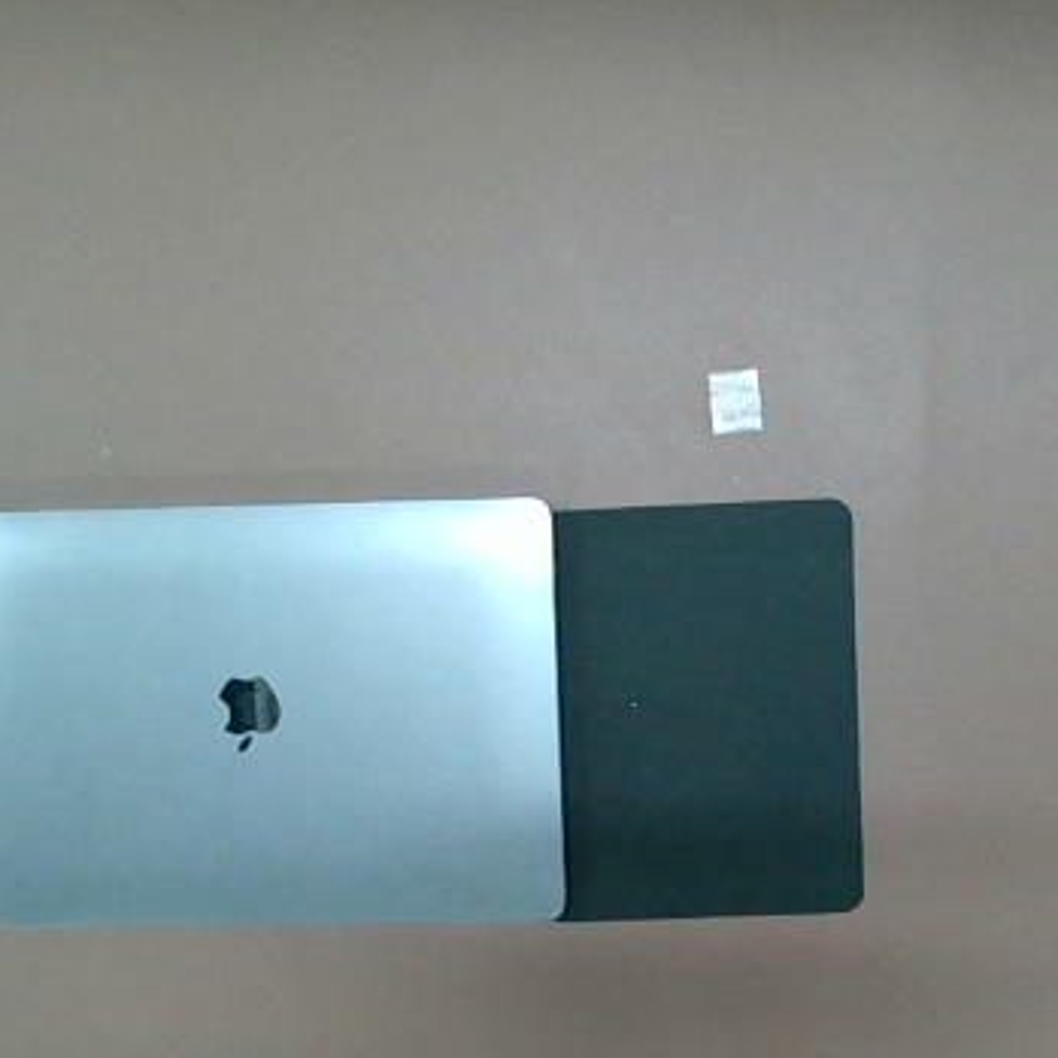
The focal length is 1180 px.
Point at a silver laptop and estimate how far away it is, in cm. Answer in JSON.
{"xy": [277, 713], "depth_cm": 58.0}
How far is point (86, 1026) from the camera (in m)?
0.61
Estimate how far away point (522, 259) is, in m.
0.57
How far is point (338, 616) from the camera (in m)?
0.57
